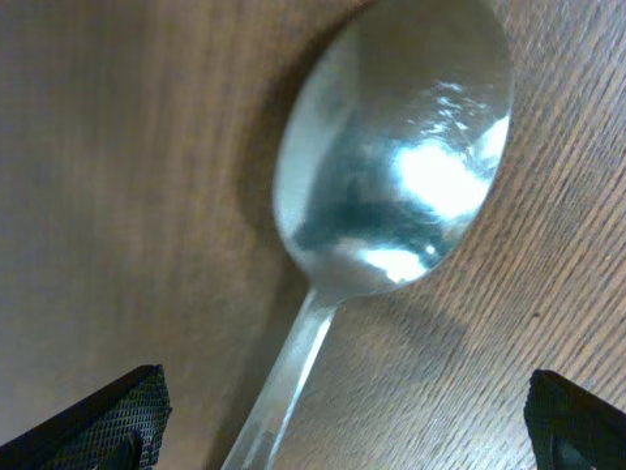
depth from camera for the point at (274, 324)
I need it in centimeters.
12.1 centimeters.
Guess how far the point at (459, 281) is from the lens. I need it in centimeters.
10.4 centimeters.
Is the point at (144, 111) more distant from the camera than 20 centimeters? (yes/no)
No.
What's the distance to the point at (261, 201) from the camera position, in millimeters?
106 millimeters.
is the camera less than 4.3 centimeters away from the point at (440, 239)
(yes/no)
No.
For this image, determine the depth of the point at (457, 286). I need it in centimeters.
10.5 centimeters.
